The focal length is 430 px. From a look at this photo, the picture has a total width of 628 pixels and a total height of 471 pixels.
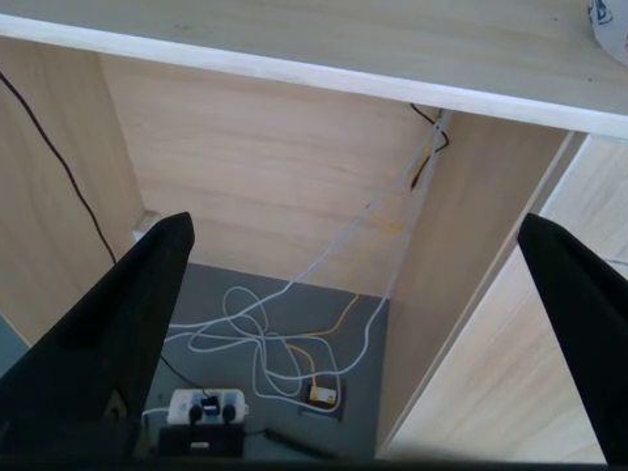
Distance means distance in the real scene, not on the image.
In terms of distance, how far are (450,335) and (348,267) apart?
63.9cm

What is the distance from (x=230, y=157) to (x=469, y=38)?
2.354 feet

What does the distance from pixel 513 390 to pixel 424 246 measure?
1.169 ft

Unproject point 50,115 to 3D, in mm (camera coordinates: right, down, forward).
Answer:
(-438, -199, 718)

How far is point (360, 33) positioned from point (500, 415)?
2.191 feet

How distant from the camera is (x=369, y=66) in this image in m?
0.371

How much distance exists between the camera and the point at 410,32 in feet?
1.377

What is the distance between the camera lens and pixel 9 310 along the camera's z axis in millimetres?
584

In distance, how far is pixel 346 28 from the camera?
41.6cm

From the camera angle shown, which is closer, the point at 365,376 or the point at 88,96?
the point at 88,96

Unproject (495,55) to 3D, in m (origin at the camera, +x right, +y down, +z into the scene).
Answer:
(0.172, -0.170, 0.395)

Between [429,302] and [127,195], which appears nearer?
[429,302]

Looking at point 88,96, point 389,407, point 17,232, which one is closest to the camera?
point 17,232

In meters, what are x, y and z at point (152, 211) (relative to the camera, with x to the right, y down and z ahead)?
(-0.451, -0.067, 1.206)

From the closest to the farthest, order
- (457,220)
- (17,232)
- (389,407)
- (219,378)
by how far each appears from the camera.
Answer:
1. (17,232)
2. (457,220)
3. (389,407)
4. (219,378)

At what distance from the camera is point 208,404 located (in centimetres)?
109.3

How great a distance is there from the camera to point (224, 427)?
1060mm

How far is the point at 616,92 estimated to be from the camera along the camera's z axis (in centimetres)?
36.3

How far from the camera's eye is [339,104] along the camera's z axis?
900 mm

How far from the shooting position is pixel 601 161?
37.3 cm

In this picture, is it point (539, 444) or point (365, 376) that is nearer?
point (539, 444)

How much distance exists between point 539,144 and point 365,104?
505 millimetres

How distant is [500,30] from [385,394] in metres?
0.905
